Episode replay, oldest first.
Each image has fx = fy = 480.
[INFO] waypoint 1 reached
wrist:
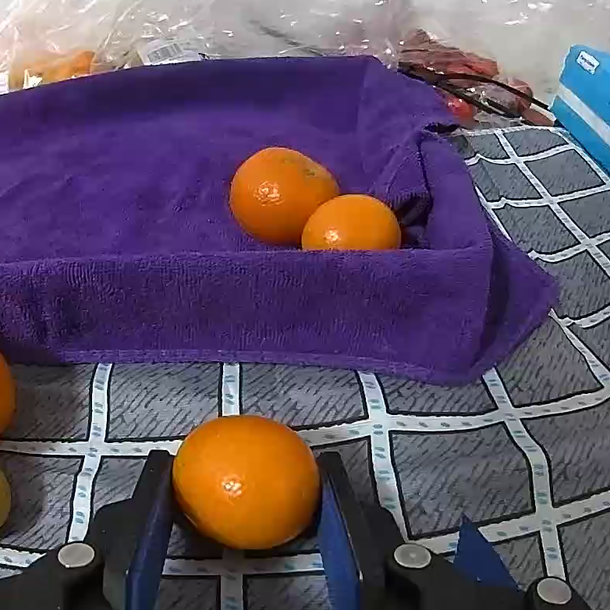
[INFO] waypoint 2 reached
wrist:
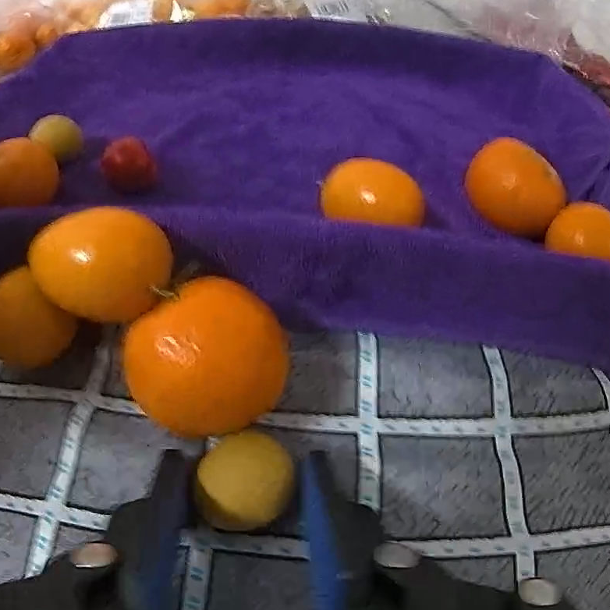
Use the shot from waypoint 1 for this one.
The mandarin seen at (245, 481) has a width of 3.3 centimeters.
